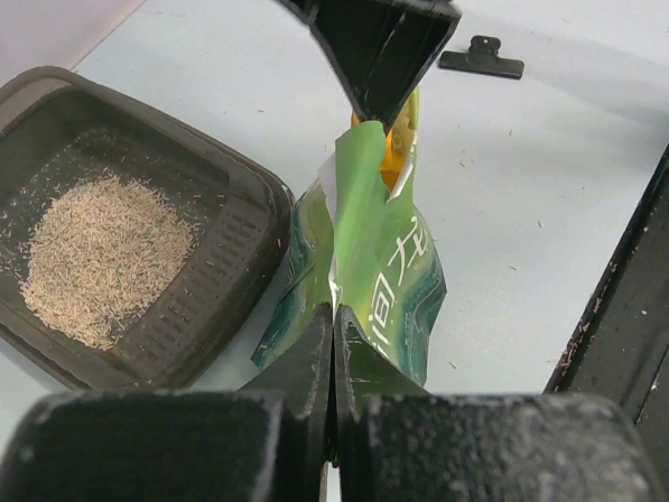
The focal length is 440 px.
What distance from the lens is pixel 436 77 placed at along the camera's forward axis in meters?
0.551

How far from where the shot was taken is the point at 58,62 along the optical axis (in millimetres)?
575

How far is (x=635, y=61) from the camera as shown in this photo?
543 millimetres

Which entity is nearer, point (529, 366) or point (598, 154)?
point (529, 366)

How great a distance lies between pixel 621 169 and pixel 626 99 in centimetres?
10.3

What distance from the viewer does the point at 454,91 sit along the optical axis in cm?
54.1

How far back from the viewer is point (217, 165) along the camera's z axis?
416mm

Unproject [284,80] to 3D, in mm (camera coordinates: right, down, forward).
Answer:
(-64, -217, 557)

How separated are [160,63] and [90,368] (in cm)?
41.3

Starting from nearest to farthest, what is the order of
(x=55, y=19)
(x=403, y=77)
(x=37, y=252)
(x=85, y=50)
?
(x=403, y=77), (x=37, y=252), (x=55, y=19), (x=85, y=50)

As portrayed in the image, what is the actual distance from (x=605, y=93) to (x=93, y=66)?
2.160 feet

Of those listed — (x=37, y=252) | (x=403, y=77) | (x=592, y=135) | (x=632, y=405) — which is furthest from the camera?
(x=592, y=135)

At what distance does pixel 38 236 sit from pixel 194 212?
172mm

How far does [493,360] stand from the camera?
41.7 cm

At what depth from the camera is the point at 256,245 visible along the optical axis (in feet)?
1.311

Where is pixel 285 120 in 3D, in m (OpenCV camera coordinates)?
(-0.060, -0.158, 0.533)

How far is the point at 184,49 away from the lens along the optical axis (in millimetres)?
587

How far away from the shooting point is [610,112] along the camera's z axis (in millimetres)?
518

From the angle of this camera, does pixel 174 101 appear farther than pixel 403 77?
Yes

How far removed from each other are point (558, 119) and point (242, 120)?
38.0cm

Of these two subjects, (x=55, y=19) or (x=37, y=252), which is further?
(x=55, y=19)

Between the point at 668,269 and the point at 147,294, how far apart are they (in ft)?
1.743

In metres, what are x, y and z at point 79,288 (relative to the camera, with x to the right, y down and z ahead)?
(-0.265, 0.039, 0.452)
